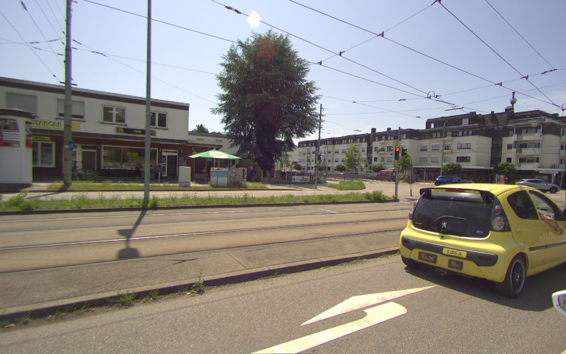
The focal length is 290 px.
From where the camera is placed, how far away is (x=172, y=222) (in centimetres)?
757

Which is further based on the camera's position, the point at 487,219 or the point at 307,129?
the point at 307,129

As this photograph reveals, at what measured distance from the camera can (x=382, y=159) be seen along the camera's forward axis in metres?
78.0

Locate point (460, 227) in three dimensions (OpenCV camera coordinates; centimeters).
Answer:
(247, 65, 408)

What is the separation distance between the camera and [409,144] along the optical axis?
239 feet

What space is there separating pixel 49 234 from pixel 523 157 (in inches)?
3195

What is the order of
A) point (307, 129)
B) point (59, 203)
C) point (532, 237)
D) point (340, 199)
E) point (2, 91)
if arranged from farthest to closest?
point (307, 129) → point (2, 91) → point (340, 199) → point (59, 203) → point (532, 237)

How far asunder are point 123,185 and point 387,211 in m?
16.3

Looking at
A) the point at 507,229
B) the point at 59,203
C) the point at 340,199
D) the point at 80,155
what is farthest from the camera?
the point at 80,155

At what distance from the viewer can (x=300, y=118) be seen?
3436 centimetres

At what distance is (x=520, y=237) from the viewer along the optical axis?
392cm

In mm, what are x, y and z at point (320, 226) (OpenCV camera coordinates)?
(954, 1217, 7743)

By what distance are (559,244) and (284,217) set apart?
615cm

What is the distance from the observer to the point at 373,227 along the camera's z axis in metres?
7.96

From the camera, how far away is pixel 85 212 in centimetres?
849

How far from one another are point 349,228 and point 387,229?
0.99 m

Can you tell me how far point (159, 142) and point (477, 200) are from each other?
92.1 feet

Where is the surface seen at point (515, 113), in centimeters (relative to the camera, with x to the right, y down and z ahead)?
(5018, -1384, 6337)

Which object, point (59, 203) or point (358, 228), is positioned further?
point (59, 203)

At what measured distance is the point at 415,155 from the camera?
73970 millimetres

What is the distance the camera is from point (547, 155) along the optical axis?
188 feet

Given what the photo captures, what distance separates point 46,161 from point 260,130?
73.0ft
